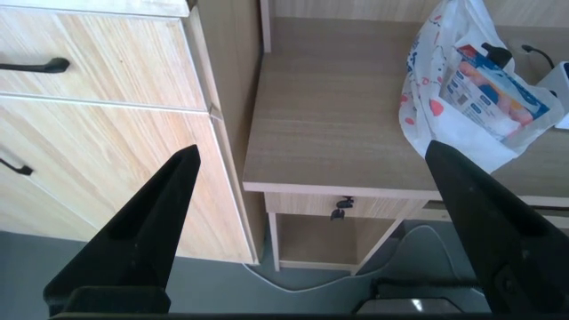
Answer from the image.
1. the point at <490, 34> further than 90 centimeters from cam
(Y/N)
N
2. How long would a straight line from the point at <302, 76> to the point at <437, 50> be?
It comes to 24.3 centimeters.
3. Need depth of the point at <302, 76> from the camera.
The camera is 59.8 centimeters from the point at <302, 76>.
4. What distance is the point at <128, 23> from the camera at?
Estimated at 29.6 centimeters.
